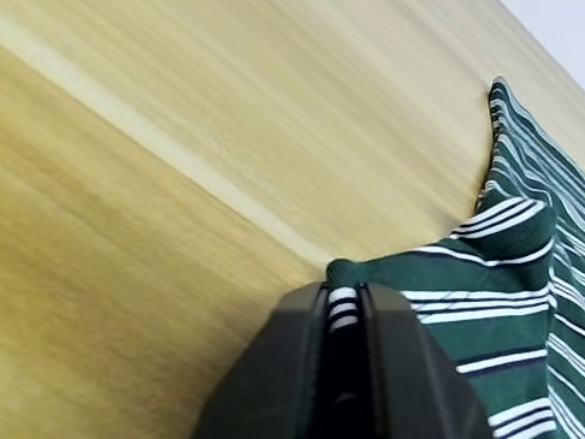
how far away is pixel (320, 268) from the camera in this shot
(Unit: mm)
approximately 115 mm
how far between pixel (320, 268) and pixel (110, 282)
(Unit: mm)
approximately 58 mm
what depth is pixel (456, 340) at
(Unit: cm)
approximately 10.1 cm
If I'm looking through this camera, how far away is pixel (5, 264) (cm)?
approximately 7.4 cm
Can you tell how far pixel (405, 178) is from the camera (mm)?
approximately 173 mm
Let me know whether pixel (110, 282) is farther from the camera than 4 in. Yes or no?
no
